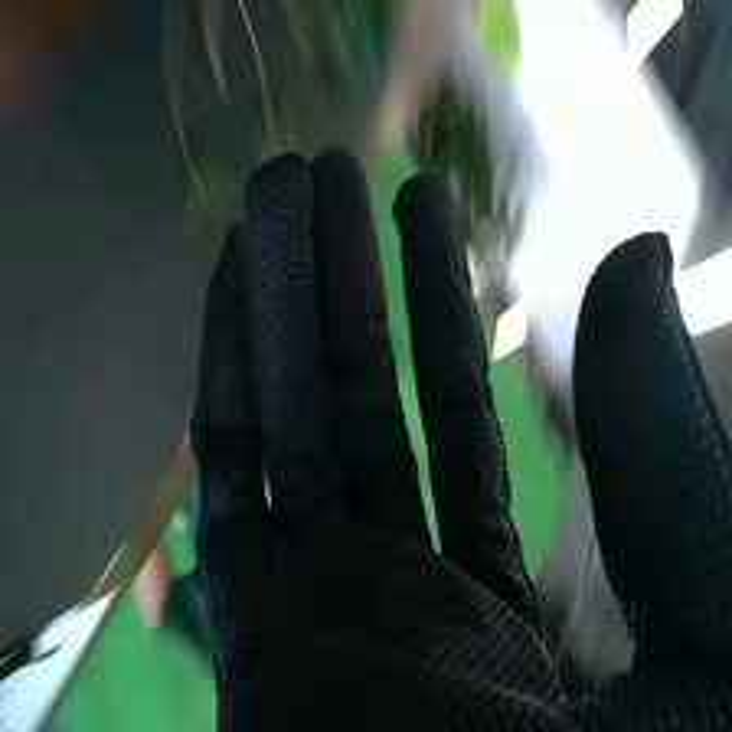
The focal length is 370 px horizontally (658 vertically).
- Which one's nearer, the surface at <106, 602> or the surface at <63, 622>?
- The surface at <63, 622>.
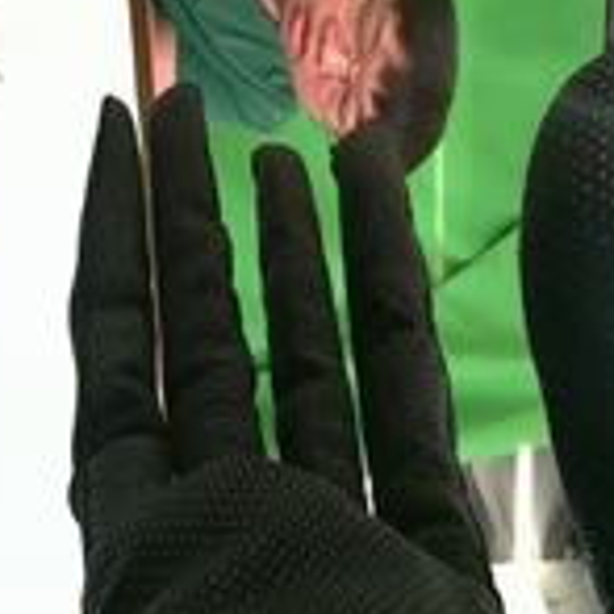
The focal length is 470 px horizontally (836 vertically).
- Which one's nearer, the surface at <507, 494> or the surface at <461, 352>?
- The surface at <461, 352>.
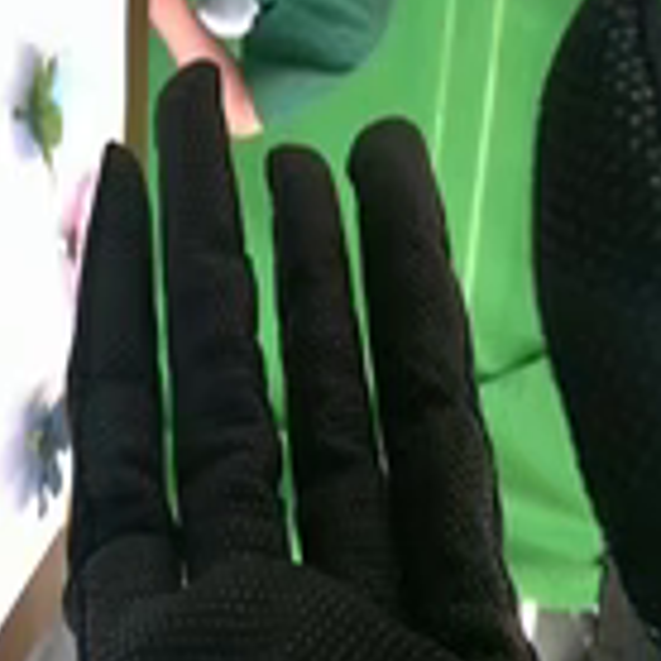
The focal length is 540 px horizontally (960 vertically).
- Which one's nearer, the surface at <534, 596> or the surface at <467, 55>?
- The surface at <467, 55>.
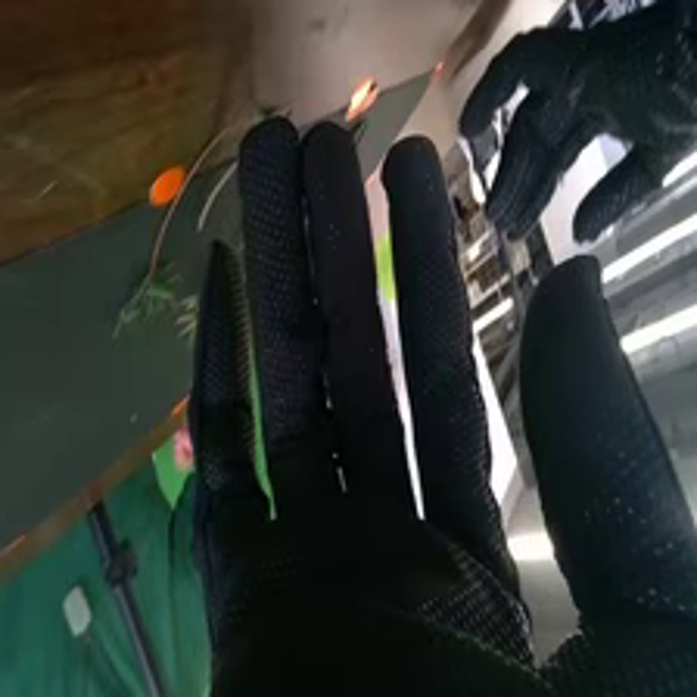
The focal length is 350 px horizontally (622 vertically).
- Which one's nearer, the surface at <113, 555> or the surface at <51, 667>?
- The surface at <113, 555>.
